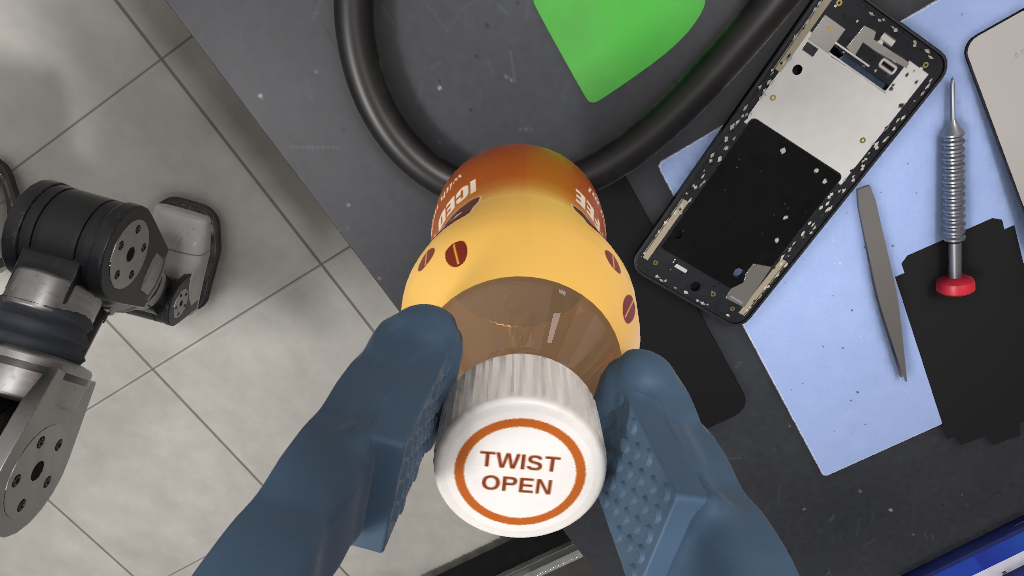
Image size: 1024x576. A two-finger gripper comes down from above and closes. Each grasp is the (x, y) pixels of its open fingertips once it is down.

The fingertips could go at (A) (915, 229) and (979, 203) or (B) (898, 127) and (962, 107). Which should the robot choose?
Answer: A

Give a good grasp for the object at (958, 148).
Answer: [[915, 194], [982, 182]]

